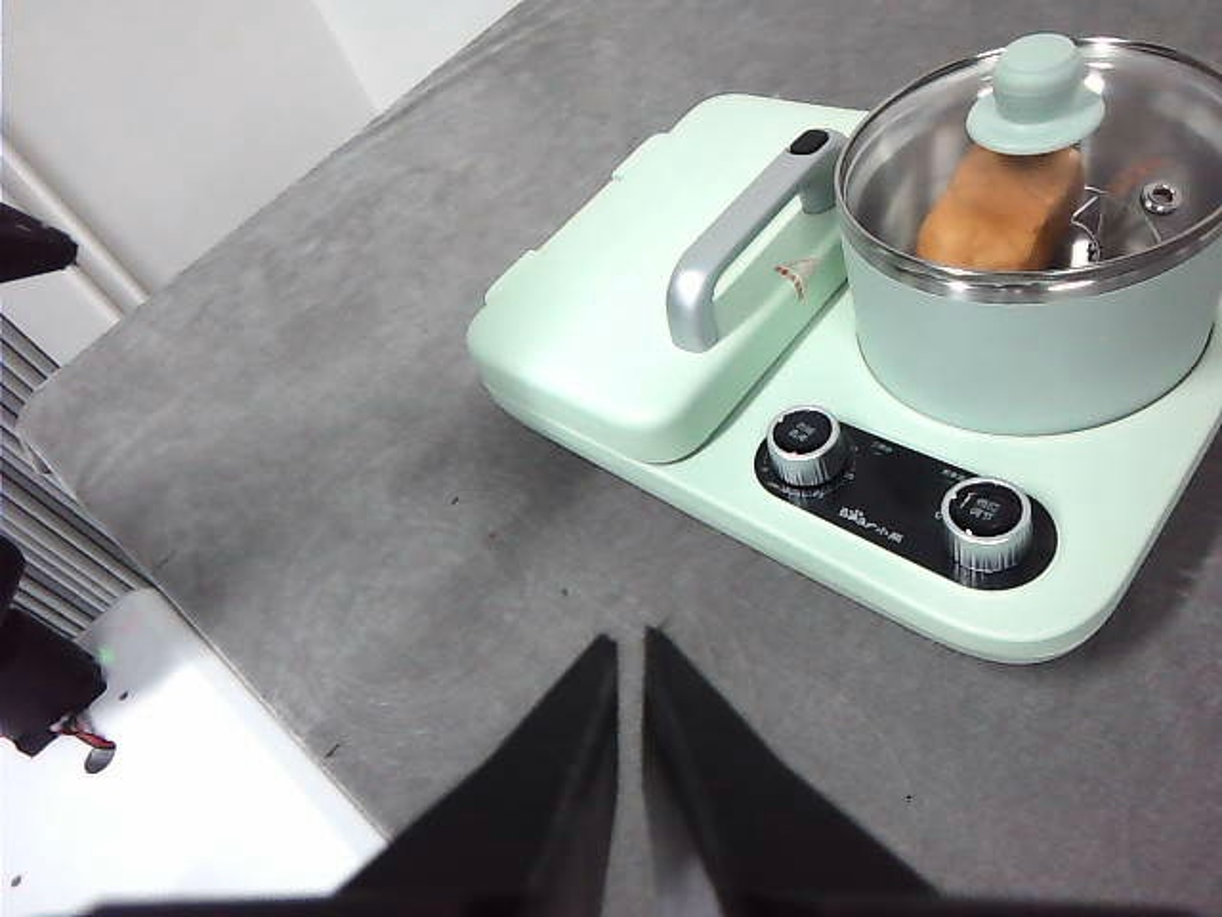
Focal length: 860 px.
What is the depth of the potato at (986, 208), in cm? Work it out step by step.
Actual size ≈ 5.3 cm
Edge pixels: (935, 207), (1072, 210)
Apparent size = √((1072 − 935)² + (210 − 207)²) = 137 px
Distance from the camera = focal length × actual size / apparent size = 860 × 5.3 / 137 = 33.3 cm
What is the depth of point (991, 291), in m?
0.32
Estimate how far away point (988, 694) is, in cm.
36.7
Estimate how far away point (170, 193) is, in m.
1.39
